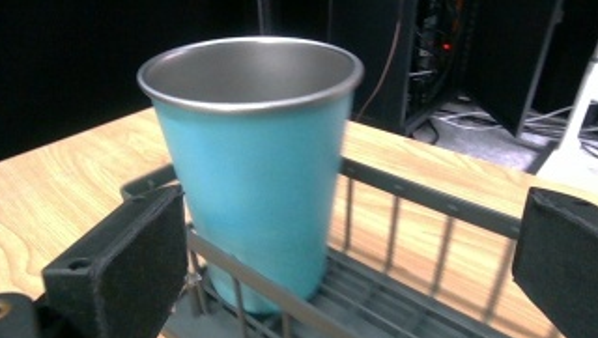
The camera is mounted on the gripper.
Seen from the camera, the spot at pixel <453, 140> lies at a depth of 68.9 in.
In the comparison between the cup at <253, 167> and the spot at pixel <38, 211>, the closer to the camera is the cup at <253, 167>.
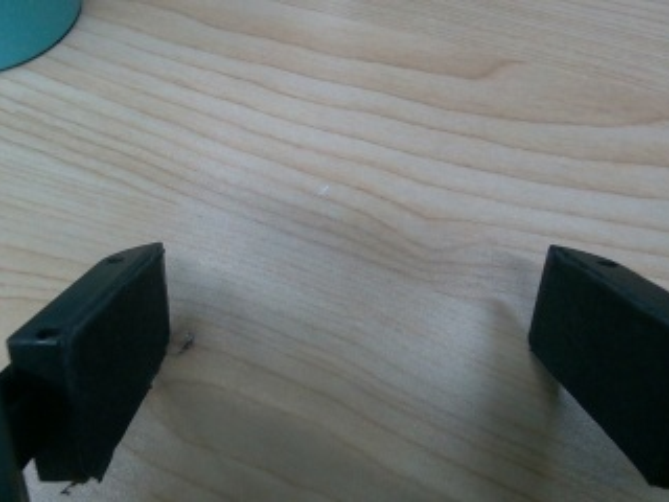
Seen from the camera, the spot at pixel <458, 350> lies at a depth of 4.0 in.
